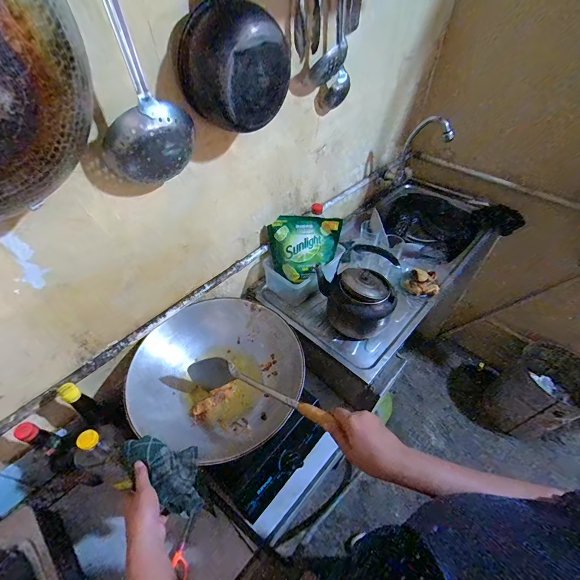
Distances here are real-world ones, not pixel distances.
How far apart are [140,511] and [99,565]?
1.187 ft

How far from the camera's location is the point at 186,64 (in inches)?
19.26

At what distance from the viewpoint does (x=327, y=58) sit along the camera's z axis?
673 mm

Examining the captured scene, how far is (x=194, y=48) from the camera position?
0.47 m

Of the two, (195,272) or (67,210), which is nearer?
(67,210)

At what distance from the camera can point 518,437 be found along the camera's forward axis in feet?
4.85

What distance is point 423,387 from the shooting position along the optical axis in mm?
1552

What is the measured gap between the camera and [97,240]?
1.805 feet

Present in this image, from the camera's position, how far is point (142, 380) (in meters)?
0.67

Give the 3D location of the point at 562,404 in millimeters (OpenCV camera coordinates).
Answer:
(1079, 455, 1215)

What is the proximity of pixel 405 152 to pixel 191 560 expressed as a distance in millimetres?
1448

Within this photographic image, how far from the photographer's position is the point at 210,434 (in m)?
0.65

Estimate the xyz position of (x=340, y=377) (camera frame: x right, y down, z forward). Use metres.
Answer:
(0.131, 0.230, 0.802)

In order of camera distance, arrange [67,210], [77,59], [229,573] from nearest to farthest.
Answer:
1. [77,59]
2. [67,210]
3. [229,573]

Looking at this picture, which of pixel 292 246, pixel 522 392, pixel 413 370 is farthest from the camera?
pixel 413 370

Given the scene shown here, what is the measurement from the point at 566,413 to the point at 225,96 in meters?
1.61

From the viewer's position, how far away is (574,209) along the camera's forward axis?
3.382 ft

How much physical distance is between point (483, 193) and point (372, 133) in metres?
0.59

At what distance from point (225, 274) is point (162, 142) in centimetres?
39.5

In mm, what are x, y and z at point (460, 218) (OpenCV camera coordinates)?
(709, -298, 1273)

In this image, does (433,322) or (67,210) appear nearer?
(67,210)

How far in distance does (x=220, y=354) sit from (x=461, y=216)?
3.657 ft

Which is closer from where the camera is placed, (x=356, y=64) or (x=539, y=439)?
(x=356, y=64)
